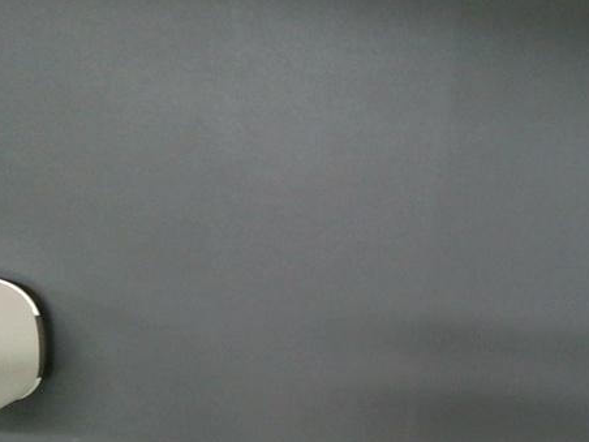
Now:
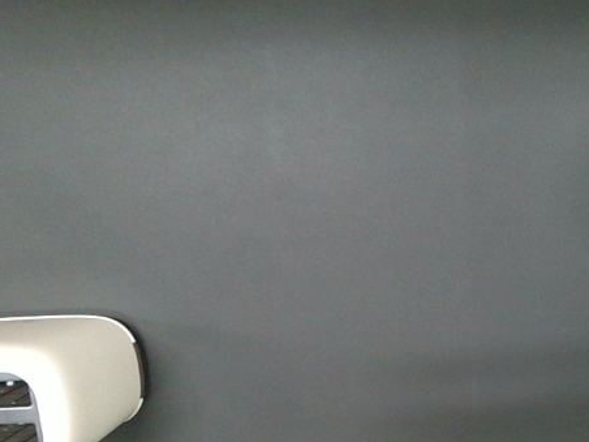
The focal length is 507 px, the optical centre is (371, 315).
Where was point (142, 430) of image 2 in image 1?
[38, 410]
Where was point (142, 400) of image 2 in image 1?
[40, 379]
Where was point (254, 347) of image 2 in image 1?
[175, 342]
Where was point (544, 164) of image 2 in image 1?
[528, 197]
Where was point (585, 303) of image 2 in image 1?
[546, 356]
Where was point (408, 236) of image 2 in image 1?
[363, 250]
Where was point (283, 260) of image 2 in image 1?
[219, 252]
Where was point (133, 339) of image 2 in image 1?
[37, 311]
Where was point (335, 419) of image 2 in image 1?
[253, 433]
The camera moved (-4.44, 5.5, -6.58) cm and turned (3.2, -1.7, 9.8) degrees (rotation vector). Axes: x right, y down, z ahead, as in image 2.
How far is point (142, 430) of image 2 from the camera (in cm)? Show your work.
Match in image 1: (38, 410)
Lens distortion: small
With the camera's turn undone = (38, 410) rotated by (-3.2, 1.7, -9.8) degrees = (77, 492)
Disparity in x = 77 − 142 = -65 px
Pixels from centre = 77 − 371 = -294 px
Depth = (focal length × move right − pixels from centre × move ahead) / disparity = (507 × (-4.44) − (-294) × (-6.58)) / (-65) = (-2251.08 − 1934.52) / (-65) = -4185.6 / (-65) = 64.4 cm
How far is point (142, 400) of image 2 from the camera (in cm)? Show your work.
Match in image 1: (40, 379)
Lens distortion: small
With the camera's turn undone = (40, 379) rotated by (-3.2, 1.7, -9.8) degrees = (75, 460)
Disparity in x = 75 − 142 = -67 px
Pixels from centre = 75 − 371 = -296 px
Depth = (focal length × move right − pixels from centre × move ahead) / disparity = (507 × (-4.44) − (-296) × (-6.58)) / (-67) = (-2251.08 − 1947.68) / (-67) = -4198.76 / (-67) = 62.7 cm
